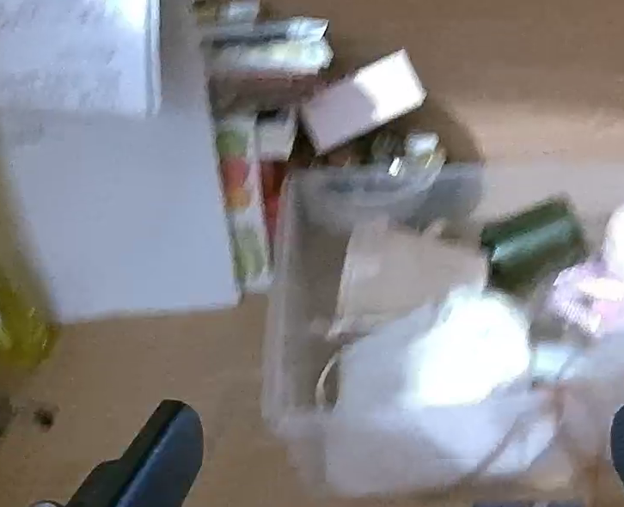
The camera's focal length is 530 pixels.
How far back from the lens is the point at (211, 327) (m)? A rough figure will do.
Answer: 0.30 metres
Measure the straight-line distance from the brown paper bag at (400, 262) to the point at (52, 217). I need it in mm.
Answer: 193 millimetres
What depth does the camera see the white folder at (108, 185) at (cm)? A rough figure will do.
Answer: 27 centimetres
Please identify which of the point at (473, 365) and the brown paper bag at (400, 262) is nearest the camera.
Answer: The point at (473, 365)
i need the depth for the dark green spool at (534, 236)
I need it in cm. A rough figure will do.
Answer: 27 centimetres
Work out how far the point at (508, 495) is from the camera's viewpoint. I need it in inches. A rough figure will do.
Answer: 8 inches
